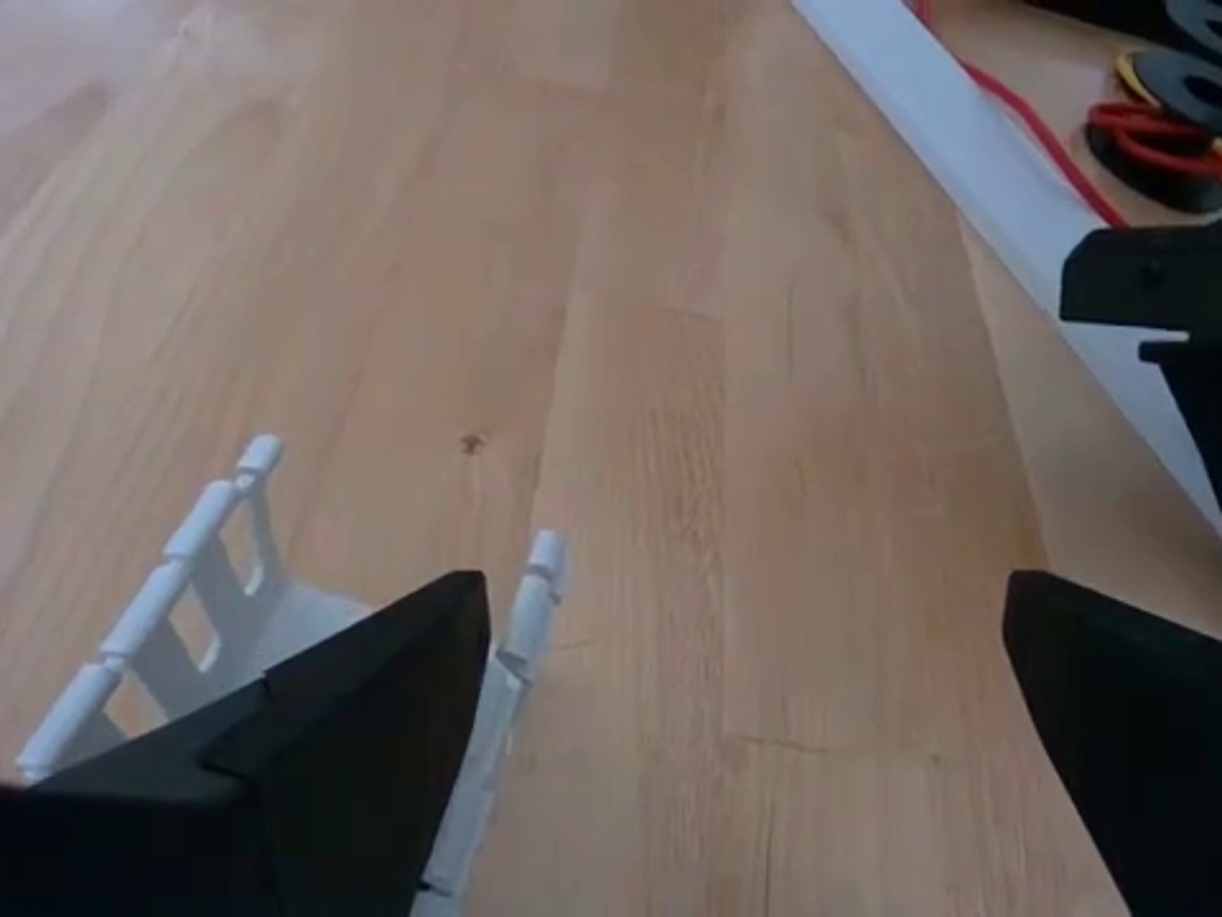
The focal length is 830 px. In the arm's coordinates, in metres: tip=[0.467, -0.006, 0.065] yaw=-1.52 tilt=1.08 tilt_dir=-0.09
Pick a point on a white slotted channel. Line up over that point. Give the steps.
White slotted channel: pixel (220, 599)
Where the gripper would land: (663, 763)
Error right in the picture ~ -0.077 m
Error up in the picture ~ 0.012 m
Picture right, in the arm's axes = (cos(yaw), sin(yaw)) = (cos(-1.52), sin(-1.52)) = (0.051, -0.999)
Picture up, in the arm's axes = (-sin(yaw), cos(yaw)) = (0.999, 0.051)
Move = error right * picture right + error up * picture up = -0.077 * (0.051, -0.999) + 0.012 * (0.999, 0.051) = (0.008, 0.078) m
Target = tip + move = (0.467, -0.006) + (0.008, 0.078) = (0.475, 0.072) m
Distance to move = sqrt(0.008**2 + 0.078**2) = 0.078 m
Lined up before the move (within 0.02 m)? 0.078 >= 0.02, so no
